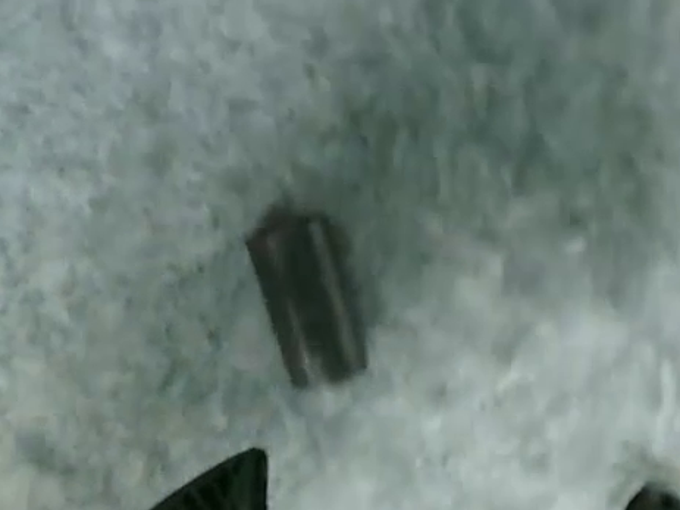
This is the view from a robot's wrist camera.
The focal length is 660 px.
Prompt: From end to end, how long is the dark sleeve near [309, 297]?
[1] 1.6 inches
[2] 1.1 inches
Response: [1]

